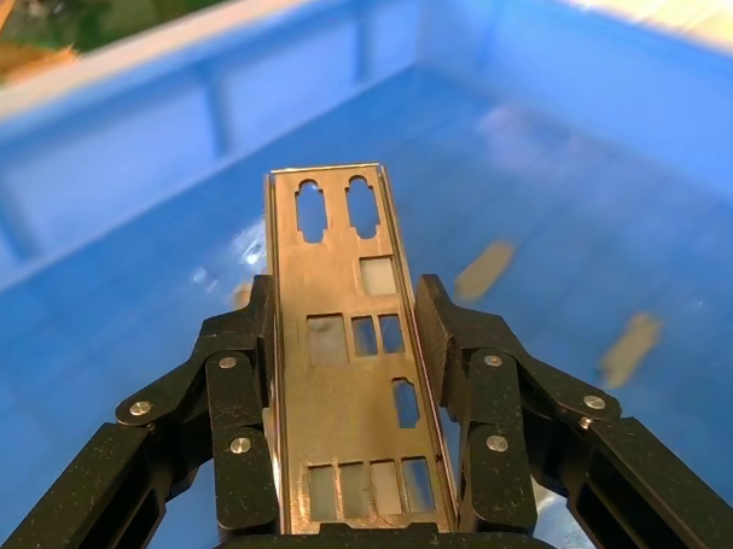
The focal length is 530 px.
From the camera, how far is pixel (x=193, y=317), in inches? 10.6 inches.
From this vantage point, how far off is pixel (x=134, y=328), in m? 0.264 metres.
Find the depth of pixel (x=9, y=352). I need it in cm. 25.3 centimetres.
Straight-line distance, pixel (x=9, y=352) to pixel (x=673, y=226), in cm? 37.0 centimetres.
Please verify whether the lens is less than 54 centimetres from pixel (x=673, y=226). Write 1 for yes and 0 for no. 1
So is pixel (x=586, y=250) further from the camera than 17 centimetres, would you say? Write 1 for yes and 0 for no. 1
